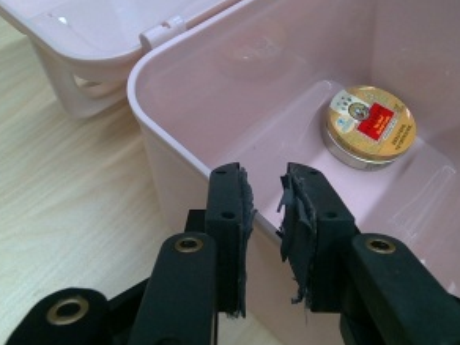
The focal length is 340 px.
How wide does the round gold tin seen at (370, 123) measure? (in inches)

Approx. 2.7 inches.

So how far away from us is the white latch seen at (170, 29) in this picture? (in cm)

Approx. 14.5 centimeters.

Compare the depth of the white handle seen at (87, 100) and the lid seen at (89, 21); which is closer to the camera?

The lid.

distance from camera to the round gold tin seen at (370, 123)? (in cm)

Approx. 26.5 centimeters.

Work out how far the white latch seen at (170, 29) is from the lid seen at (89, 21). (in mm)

Approx. 80 millimeters.

